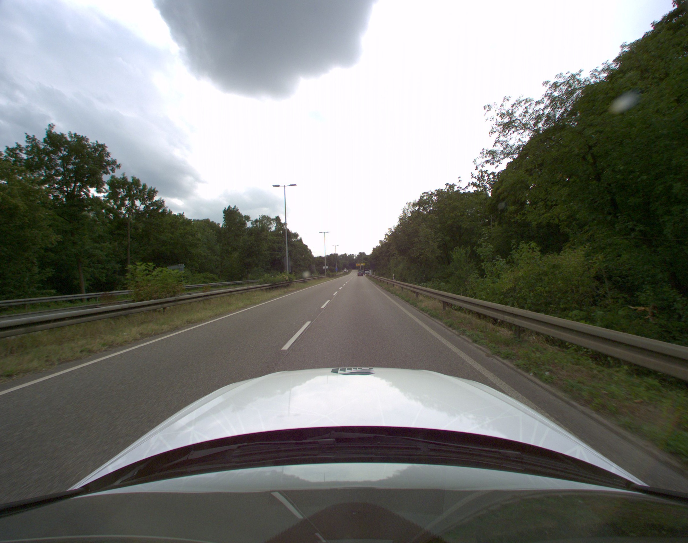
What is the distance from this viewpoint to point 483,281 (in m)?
13.0

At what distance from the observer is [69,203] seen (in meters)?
23.4

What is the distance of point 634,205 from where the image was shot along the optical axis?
5.97 m

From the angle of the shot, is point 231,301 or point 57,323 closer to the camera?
point 57,323

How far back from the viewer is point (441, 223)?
101ft

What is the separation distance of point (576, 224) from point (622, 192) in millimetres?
1150

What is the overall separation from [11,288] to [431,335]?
26.6 metres

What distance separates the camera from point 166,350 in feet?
17.2

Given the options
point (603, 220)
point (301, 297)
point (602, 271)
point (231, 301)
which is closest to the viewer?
point (603, 220)

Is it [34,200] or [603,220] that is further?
[34,200]

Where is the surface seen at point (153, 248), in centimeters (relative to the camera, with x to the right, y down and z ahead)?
(-3046, -339, 4013)

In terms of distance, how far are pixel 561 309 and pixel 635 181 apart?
4623mm

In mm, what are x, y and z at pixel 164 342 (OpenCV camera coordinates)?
(-4152, 1618, 5817)

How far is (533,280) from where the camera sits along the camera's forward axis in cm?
875

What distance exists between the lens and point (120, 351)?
5.13 metres

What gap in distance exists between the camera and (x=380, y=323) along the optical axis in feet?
25.0

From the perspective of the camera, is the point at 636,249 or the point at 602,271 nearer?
the point at 636,249

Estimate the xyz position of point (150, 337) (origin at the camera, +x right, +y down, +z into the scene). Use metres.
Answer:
(-4.84, 1.62, 6.29)

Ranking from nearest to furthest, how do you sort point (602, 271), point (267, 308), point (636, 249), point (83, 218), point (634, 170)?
1. point (634, 170)
2. point (636, 249)
3. point (602, 271)
4. point (267, 308)
5. point (83, 218)

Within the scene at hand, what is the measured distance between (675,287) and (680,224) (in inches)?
57.4

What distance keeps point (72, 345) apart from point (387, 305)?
977cm

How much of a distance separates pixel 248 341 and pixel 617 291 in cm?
1021

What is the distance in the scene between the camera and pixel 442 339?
18.5 feet
